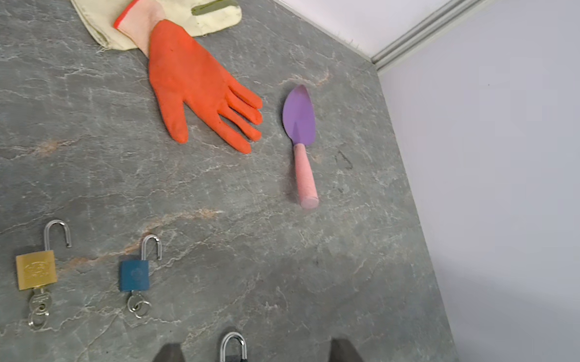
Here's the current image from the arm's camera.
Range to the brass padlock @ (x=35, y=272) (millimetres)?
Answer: 228 mm
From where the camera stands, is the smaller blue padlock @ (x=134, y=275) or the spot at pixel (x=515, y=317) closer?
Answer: the smaller blue padlock @ (x=134, y=275)
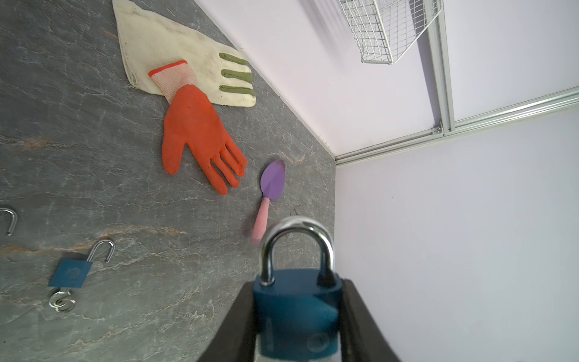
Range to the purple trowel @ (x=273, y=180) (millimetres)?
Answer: 492 mm
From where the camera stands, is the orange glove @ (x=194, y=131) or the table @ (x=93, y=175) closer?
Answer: the table
